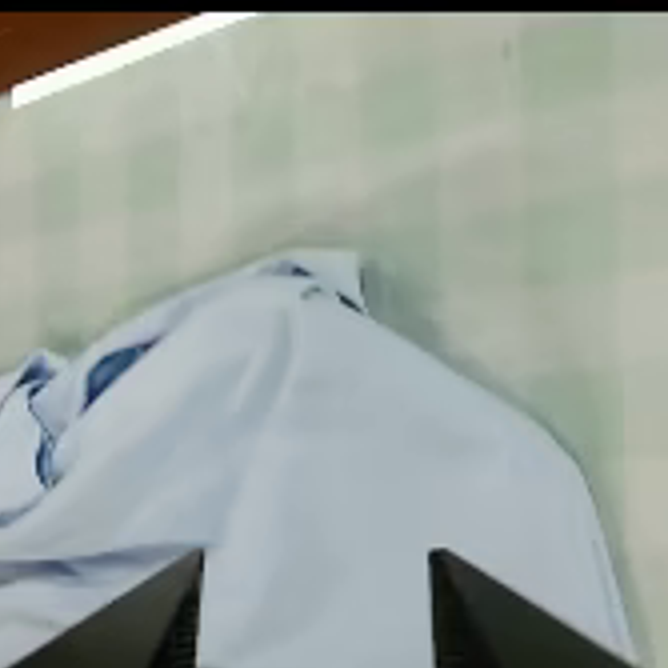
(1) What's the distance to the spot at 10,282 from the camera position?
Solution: ~0.573 m
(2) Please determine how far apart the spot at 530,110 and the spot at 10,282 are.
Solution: ~0.340 m
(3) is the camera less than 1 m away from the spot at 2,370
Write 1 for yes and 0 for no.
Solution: 1
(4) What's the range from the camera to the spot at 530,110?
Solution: ~0.402 m
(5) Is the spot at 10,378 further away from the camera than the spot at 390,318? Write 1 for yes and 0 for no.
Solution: 1
